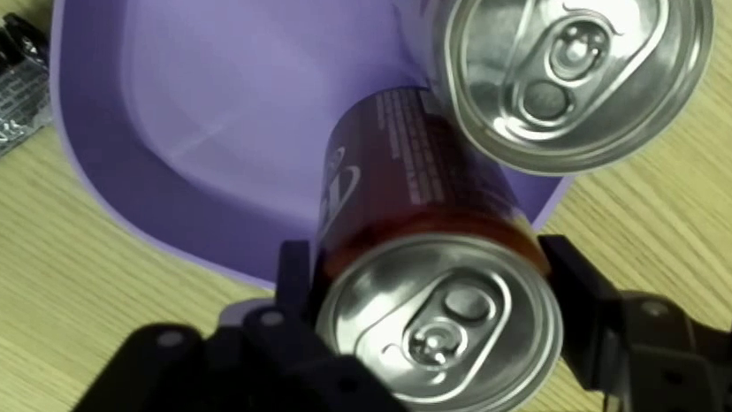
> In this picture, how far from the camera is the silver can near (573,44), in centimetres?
13.5
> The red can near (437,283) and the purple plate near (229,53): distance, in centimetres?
14.0
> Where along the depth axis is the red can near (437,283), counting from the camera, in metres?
0.141
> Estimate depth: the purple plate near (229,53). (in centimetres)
24.0
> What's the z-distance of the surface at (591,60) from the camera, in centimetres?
13.7
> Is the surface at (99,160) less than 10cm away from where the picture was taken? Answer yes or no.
no
